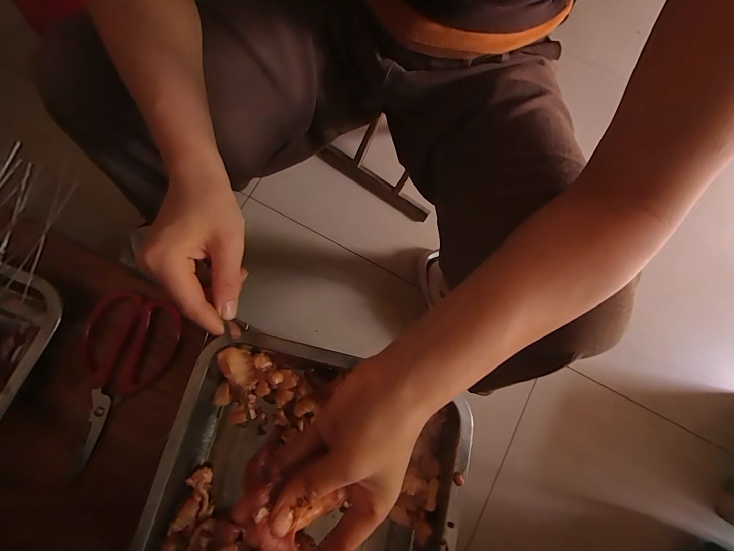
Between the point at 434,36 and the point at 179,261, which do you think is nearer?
the point at 179,261

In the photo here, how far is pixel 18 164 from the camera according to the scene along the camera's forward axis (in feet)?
1.067

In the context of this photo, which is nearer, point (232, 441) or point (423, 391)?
point (423, 391)

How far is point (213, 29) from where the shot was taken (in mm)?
345

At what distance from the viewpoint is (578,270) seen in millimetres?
224

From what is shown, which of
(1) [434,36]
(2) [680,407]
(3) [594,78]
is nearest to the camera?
(1) [434,36]

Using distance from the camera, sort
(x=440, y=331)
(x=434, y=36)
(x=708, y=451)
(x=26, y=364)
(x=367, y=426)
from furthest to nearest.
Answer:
(x=708, y=451)
(x=434, y=36)
(x=26, y=364)
(x=440, y=331)
(x=367, y=426)

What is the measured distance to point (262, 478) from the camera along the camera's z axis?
20.0 centimetres

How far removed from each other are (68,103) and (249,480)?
40.6cm

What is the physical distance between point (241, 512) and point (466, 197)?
38.6 centimetres

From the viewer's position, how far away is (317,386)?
1.075 ft

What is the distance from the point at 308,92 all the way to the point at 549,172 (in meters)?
0.327

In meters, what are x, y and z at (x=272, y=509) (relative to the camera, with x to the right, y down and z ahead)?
(-0.056, 0.138, 0.191)

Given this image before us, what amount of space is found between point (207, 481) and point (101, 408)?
0.420 ft

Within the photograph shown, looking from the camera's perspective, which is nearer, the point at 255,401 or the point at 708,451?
the point at 255,401

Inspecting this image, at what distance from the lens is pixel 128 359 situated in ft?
1.090

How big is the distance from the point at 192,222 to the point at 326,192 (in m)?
0.659

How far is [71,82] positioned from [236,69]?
16.4cm

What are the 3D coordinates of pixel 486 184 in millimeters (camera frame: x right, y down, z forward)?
(142, -108, 386)

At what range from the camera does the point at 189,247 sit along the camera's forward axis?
0.754 feet

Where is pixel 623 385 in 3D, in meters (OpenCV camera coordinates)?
(0.749, 0.319, 0.948)

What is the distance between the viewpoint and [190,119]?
0.254 meters

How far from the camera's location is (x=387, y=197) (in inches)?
31.73
